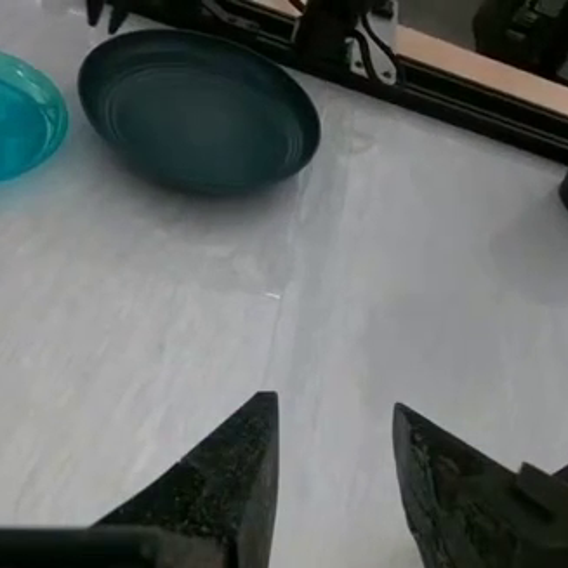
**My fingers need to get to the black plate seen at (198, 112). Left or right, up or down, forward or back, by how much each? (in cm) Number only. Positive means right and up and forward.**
-7.6, +5.0, +41.5

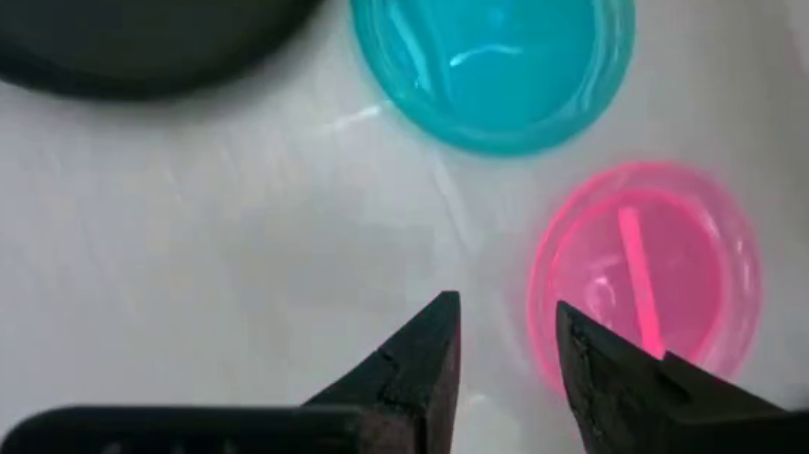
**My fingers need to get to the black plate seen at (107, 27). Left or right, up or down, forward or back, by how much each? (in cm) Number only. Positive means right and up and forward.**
-16.8, +6.5, +13.5

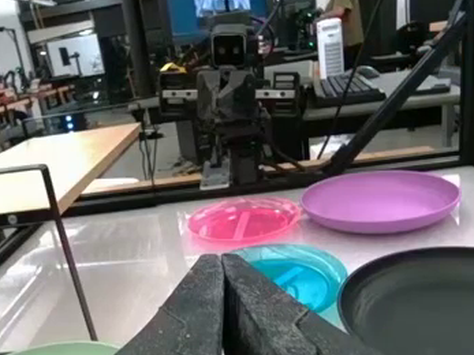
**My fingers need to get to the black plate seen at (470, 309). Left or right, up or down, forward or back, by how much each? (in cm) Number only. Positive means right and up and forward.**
+22.6, -14.7, +21.3

